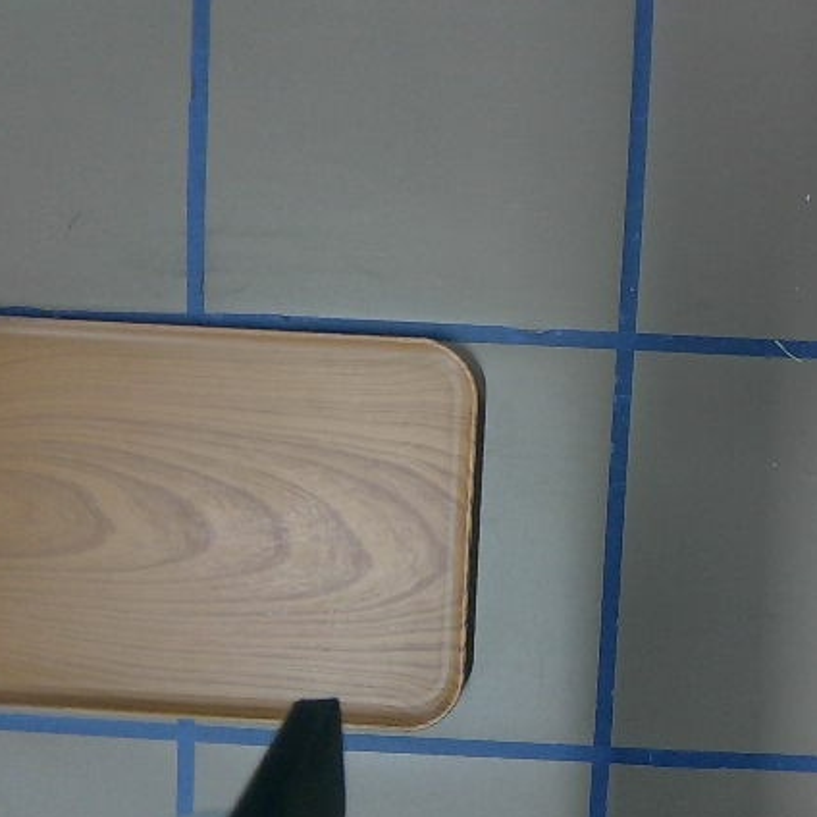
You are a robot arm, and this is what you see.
Input: In the direction the gripper is pointing, how far off is the brown wooden tray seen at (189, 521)?
Output: Still 13.6 in.
Input: can u tell if the brown wooden tray is left or right of gripper
Output: Left, that's it.
